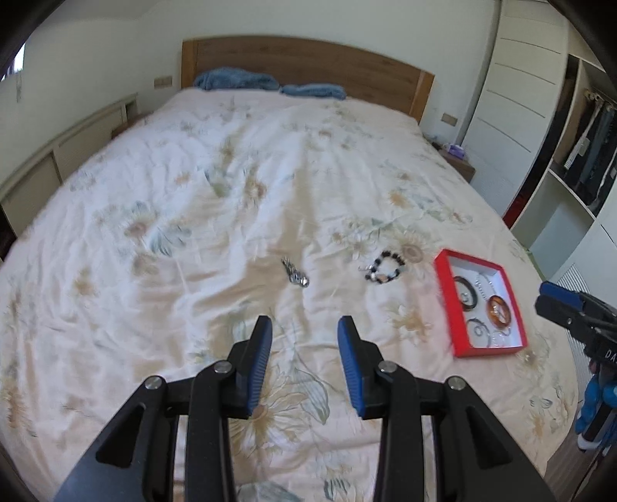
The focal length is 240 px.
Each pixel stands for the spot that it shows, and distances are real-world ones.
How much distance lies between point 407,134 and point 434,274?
109.6 cm

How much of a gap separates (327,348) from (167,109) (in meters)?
1.39

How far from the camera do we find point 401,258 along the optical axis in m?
0.41

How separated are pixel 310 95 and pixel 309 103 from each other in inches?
5.13

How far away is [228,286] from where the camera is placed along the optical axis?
11.93 inches

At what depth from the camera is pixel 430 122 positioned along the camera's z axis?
1576 mm

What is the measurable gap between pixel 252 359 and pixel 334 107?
1.32 meters

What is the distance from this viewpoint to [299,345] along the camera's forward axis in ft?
0.95

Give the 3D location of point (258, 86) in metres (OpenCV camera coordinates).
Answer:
(-0.275, -1.019, 1.100)

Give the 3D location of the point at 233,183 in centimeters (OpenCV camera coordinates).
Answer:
(-16.4, -17.3, 50.2)

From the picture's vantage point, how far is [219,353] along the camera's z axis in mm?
250

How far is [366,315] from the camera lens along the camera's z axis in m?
0.34

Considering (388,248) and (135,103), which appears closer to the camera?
(388,248)

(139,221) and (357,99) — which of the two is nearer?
(139,221)

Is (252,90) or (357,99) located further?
(357,99)

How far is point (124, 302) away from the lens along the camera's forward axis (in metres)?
0.26

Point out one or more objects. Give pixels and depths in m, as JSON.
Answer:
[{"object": "headboard", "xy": [308, 65], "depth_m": 1.225}, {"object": "red tray", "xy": [444, 284], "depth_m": 0.378}]

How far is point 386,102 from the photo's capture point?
4.651 ft
